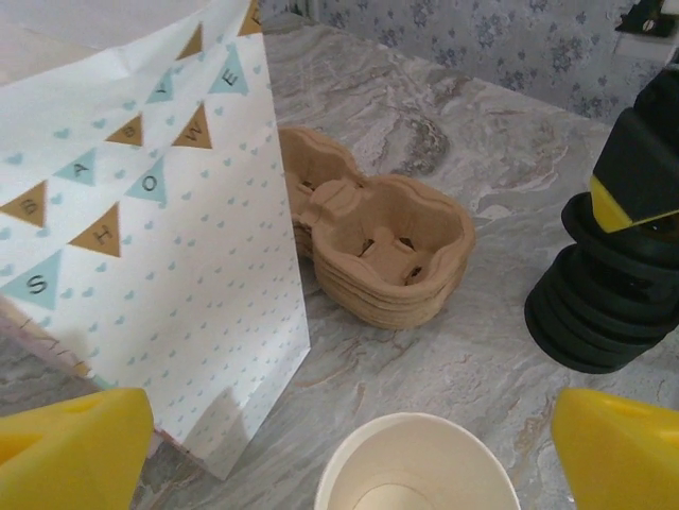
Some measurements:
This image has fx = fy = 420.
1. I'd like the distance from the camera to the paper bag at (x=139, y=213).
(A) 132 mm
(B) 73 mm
(A) 132 mm
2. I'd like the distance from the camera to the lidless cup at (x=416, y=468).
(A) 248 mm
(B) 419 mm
(A) 248 mm
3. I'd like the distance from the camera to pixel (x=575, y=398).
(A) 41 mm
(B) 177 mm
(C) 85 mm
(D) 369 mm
(C) 85 mm
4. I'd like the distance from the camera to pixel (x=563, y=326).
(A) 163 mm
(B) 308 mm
(B) 308 mm
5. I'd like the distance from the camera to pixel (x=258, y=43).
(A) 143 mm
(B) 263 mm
(A) 143 mm
